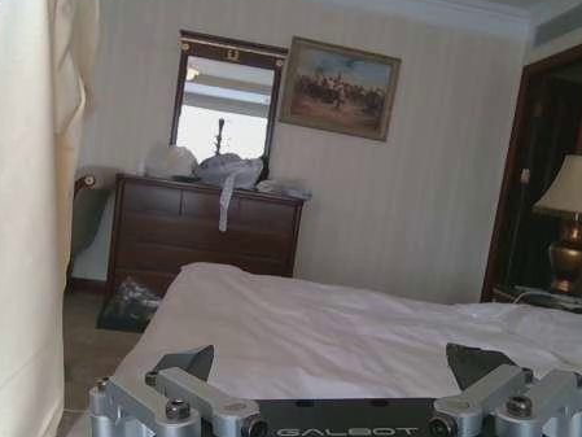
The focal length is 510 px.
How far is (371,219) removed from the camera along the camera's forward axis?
3862mm

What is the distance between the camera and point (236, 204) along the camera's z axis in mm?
3258

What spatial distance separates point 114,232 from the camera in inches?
125.75

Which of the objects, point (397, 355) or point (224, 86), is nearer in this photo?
point (397, 355)

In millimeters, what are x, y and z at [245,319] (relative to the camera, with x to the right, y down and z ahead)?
(-109, 245, 1233)

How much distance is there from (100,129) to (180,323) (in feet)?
9.39

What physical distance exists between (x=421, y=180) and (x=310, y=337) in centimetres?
294.1

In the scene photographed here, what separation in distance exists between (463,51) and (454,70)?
16.1 cm

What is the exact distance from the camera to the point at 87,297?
3495mm

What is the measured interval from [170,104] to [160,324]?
9.227ft

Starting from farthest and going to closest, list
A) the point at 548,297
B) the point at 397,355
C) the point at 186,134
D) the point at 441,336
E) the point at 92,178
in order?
the point at 186,134
the point at 92,178
the point at 548,297
the point at 441,336
the point at 397,355

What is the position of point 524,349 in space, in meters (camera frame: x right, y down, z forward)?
(0.632, 0.355, 1.350)

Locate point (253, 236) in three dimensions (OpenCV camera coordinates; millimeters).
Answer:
(-239, 118, 3284)

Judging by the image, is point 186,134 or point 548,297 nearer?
point 548,297

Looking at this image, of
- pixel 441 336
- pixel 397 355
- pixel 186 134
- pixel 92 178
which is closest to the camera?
pixel 397 355

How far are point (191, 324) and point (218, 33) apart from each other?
2985mm

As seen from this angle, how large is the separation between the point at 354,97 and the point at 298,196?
972mm

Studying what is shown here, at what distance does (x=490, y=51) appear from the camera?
3.86 metres

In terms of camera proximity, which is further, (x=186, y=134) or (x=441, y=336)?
(x=186, y=134)

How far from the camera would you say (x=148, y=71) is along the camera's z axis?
362.1cm

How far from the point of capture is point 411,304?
1774 mm

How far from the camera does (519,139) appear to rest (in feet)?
12.52

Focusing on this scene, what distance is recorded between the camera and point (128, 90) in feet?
11.86
